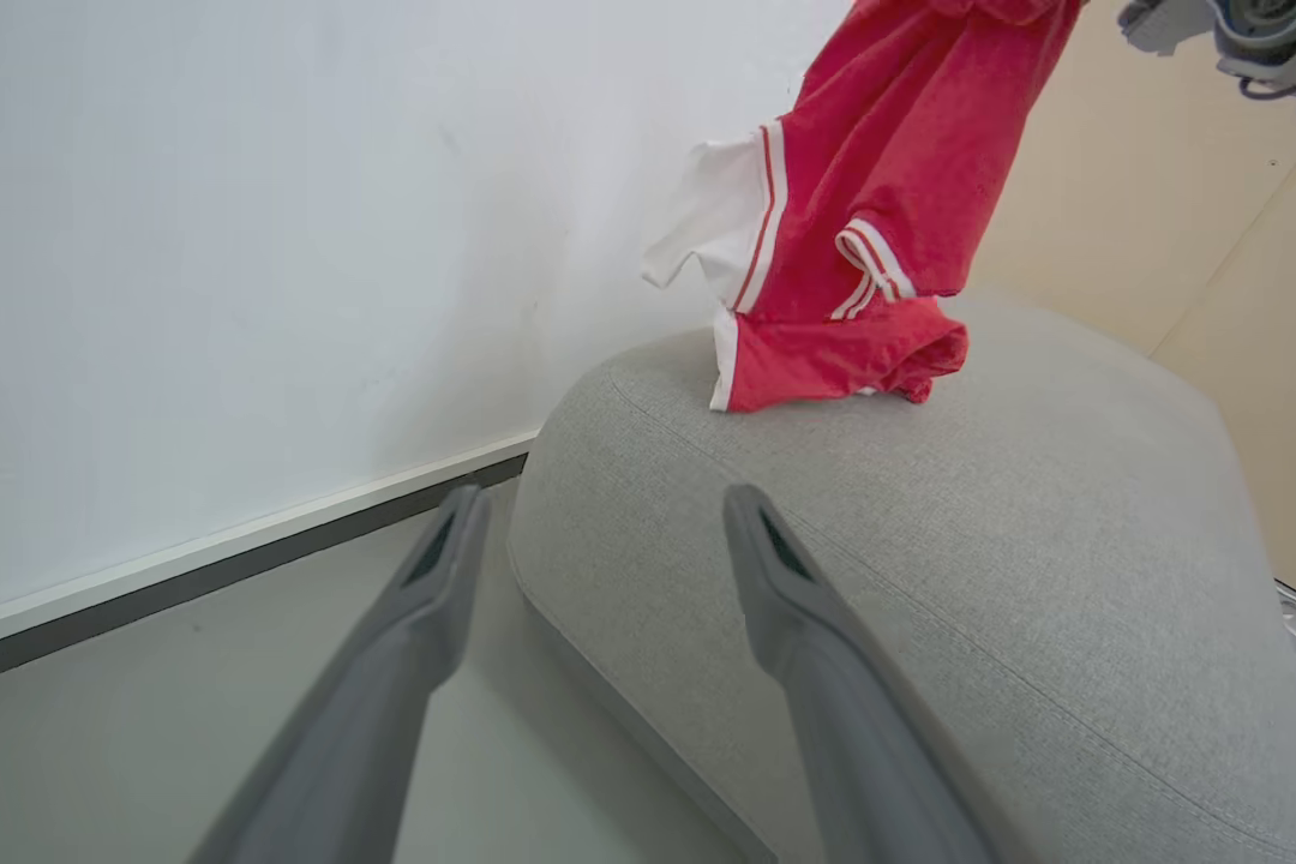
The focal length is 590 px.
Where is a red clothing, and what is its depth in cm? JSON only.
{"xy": [857, 204], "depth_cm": 35.3}
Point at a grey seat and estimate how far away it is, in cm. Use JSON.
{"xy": [965, 577], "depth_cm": 34.7}
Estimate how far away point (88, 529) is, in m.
0.472
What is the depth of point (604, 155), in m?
0.645
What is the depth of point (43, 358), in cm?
38.7
